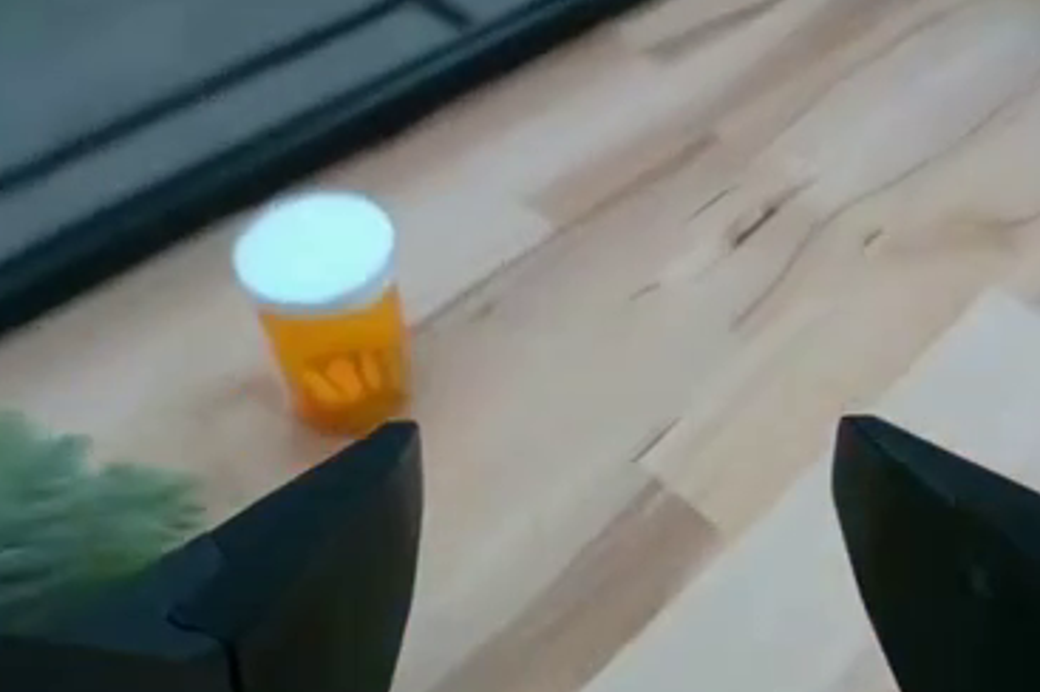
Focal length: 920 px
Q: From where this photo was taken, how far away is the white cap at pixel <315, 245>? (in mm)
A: 259
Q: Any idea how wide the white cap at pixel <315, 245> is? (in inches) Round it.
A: 2
